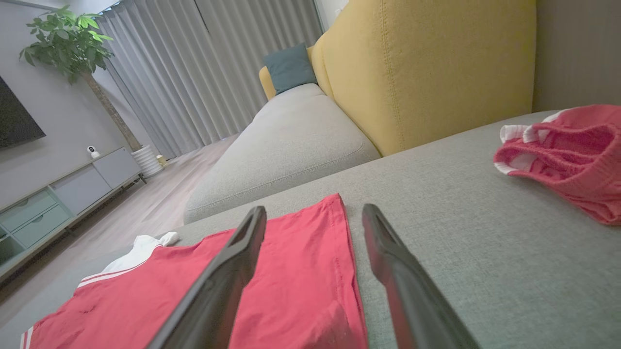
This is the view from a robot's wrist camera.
delta depth the spot at pixel column 72, row 67 vs the crumpled garment seen at column 568, row 154? Give it in cm. -> 230.2
The yellow backrest seen at column 426, row 68 farther than the spot at pixel column 543, row 233 by? Give it in cm. -> 25.8
what depth is the spot at pixel column 290, row 75 at
Give it in cm. -> 248.9
Which sits in front relative to the camera, the spot at pixel column 129, row 192 or the spot at pixel column 320, row 301? -> spot at pixel column 320, row 301
